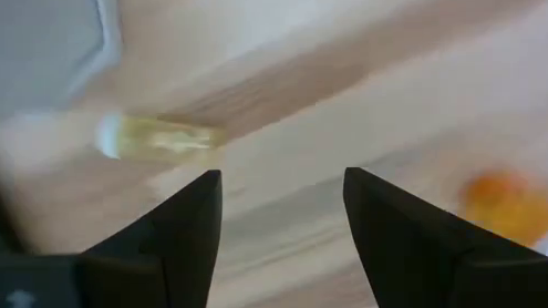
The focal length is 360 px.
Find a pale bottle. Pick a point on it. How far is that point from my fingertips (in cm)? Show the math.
Where the fingertips would meet: at (281, 184), depth ≈ 11.0 cm
Pale bottle: at (156, 136), depth ≈ 22.5 cm
Ahead = object depth - fingertip depth = 22.5 - 11.0 = 11.5 cm
Right of the fingertips ≈ -6.8 cm
Down from the fingertips ≈ -1.0 cm
Straight-line distance = √(ahead² + right² + down²) = √(11.5² + (-6.8)² + (-1.0)²) = 13.4 cm
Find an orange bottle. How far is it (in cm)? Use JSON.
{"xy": [511, 204], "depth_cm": 20.8}
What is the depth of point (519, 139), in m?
0.202
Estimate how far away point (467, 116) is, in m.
0.203
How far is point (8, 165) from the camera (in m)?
0.240
